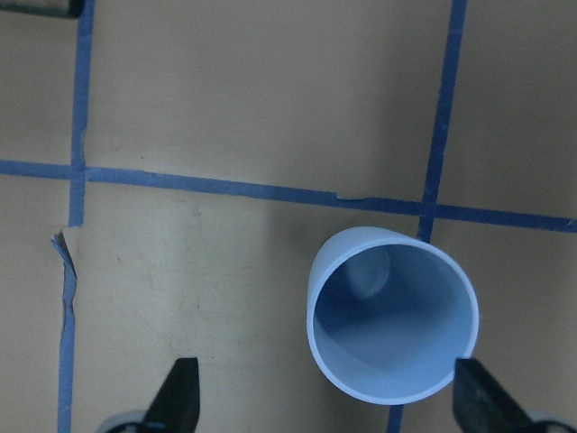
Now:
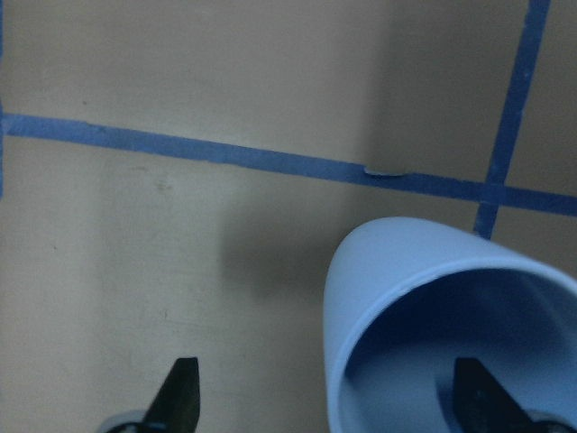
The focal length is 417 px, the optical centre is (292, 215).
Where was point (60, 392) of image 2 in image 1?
[120, 369]
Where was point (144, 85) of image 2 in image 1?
[183, 144]
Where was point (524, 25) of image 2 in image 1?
[439, 95]
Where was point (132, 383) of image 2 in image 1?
[173, 360]
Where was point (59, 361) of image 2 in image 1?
[120, 344]
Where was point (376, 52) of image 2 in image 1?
[339, 117]
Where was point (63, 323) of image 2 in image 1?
[123, 315]
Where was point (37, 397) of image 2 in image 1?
[102, 373]
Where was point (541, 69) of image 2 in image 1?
[454, 123]
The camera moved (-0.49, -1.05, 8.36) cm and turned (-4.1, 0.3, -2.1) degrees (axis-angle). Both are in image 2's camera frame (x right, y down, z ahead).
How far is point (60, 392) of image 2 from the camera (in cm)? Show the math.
Same point in image 1: (120, 369)
Lens distortion: small
Corrected for the turn = (120, 369) rotated by (4.1, -0.3, 2.1) degrees = (117, 330)
Shift in y = 330 - 392 = -62 px
Pixels from centre = 330 - 215 = 115 px
Depth = (focal length * move down - pixels from centre * move ahead) / shift = (417 * (-1.05) - 115 * 8.36) / (-62) = (-437.85 - 961.4) / (-62) = -1399.25 / (-62) = 22.6 cm
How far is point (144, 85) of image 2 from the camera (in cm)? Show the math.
Same point in image 1: (183, 144)
Lens distortion: small
Corrected for the turn = (183, 144) rotated by (4.1, -0.3, 2.1) degrees = (182, 109)
Shift in x = 182 - 144 = 38 px
Pixels from centre = 182 - 292 = -110 px
Depth = (focal length * move right - pixels from centre * move ahead) / shift = (417 * (-0.49) - (-110) * 8.36) / 38 = (-204.33 - (-919.6)) / 38 = 715.27 / 38 = 18.8 cm
